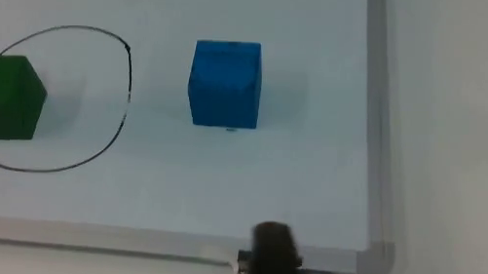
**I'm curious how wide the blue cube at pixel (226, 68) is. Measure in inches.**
About 2.1 inches

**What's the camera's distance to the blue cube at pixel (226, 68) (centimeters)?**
About 44.0 centimeters

